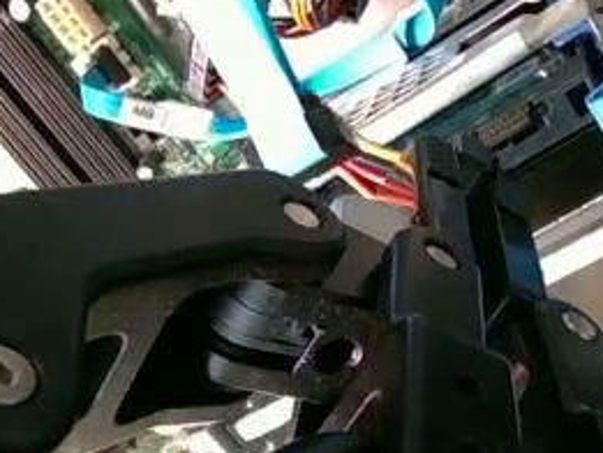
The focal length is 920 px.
Question: In this image, which is closer: the spot at pixel <477, 394> or the spot at pixel <576, 137>?
A) the spot at pixel <576, 137> B) the spot at pixel <477, 394>
Answer: B) the spot at pixel <477, 394>

Question: Please tell me the depth of the spot at pixel <86, 292> as seen from the camera.
A) 0.128 meters B) 0.041 meters C) 0.060 meters D) 0.087 meters
Answer: D) 0.087 meters

Question: which is deeper the spot at pixel <463, 167> or the spot at pixel <368, 273>
A) the spot at pixel <368, 273> B) the spot at pixel <463, 167>
Answer: B) the spot at pixel <463, 167>

Question: Which one's nearer, the spot at pixel <326, 380> or the spot at pixel <31, 98>?
A) the spot at pixel <31, 98> B) the spot at pixel <326, 380>
Answer: B) the spot at pixel <326, 380>

